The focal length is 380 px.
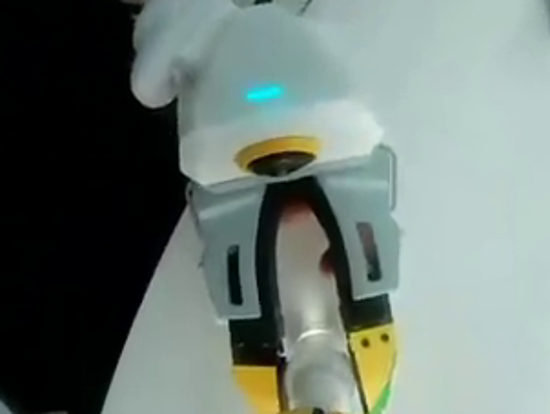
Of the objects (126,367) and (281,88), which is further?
(126,367)

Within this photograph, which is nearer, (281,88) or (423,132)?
(281,88)

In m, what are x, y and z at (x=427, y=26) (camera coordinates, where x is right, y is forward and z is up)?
(0.106, 0.245, 0.134)

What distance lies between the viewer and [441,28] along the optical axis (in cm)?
24.4

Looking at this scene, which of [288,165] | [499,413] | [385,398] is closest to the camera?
[288,165]

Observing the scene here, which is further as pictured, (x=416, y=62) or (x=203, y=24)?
(x=416, y=62)

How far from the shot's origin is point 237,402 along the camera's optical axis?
8.73 inches

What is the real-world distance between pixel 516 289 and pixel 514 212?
5.2 centimetres

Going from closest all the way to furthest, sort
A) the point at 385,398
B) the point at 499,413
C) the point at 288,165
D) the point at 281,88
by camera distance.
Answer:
1. the point at 281,88
2. the point at 288,165
3. the point at 385,398
4. the point at 499,413

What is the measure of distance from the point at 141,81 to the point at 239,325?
0.351ft

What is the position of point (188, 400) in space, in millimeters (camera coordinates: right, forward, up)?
(-60, 224, -122)

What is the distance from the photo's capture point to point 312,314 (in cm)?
22.8

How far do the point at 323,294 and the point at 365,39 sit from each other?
0.573 feet

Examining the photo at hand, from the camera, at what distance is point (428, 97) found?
0.24 metres

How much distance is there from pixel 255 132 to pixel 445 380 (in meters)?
0.20

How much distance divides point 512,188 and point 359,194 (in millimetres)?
137

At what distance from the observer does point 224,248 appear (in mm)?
167

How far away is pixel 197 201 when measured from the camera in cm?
16.9

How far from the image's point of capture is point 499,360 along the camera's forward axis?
0.21 metres

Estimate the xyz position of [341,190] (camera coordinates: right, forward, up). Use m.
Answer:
(0.028, 0.162, 0.007)

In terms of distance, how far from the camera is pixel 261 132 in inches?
4.12

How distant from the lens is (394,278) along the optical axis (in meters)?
0.16

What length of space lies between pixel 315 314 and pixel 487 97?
0.619 feet
